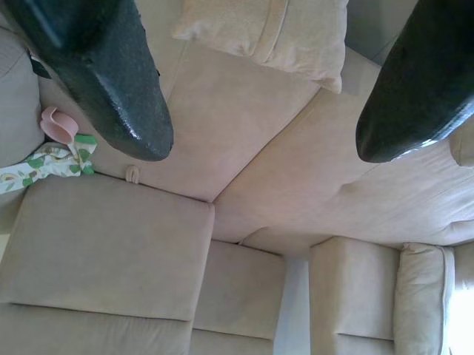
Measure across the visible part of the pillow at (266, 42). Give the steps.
Real span ~ 24.6 cm
Endpoints: (175, 38), (345, 46)
Apparent span = sqrt((345 - 175)**2 + (46 - 38)**2) = 170 px
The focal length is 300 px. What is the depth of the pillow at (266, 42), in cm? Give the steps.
Distance from the camera = focal length * real span / apparent span = 300 * 24.6 / 170 = 43.4 cm
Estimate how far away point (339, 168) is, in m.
0.840
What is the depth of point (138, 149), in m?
0.084
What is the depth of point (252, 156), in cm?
83.2
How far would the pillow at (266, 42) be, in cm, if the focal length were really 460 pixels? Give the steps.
Distance from the camera = focal length * real span / apparent span = 460 * 24.6 / 170 = 66.6 cm
